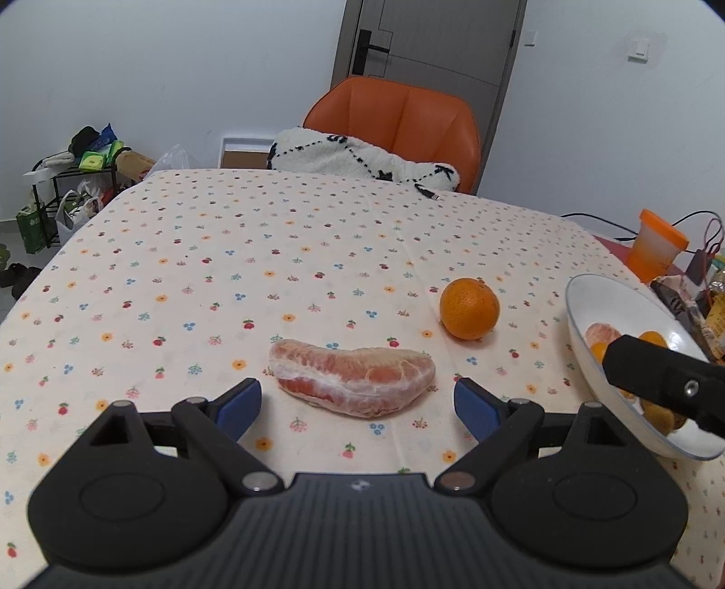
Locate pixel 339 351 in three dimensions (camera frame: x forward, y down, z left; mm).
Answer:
(172, 25, 11)

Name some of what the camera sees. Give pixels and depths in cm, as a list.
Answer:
- table (317, 236): 29.8 cm
- white plate (635, 313): 25.3 cm
- peeled pomelo segment (354, 378): 15.5 cm
- orange chair (403, 123): 82.4 cm
- white patterned cushion (358, 159): 75.2 cm

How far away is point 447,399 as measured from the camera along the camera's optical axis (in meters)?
0.177

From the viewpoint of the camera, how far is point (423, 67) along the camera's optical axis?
4.293ft

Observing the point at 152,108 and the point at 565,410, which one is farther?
the point at 152,108

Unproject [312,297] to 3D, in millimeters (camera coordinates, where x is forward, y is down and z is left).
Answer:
(227, -3, 32)

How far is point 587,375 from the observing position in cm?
17.9

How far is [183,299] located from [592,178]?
1.281m

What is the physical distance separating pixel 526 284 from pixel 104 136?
1.848 meters

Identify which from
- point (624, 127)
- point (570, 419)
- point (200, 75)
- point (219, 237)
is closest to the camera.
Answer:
point (570, 419)

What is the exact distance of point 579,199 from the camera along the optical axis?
101.5 centimetres

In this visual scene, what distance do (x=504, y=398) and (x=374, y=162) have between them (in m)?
0.701

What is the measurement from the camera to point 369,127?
828 millimetres

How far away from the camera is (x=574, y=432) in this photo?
0.073 m

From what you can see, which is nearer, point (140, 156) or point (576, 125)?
point (576, 125)

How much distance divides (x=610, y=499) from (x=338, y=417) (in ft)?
0.426

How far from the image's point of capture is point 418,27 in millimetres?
1169

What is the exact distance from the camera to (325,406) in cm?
15.5
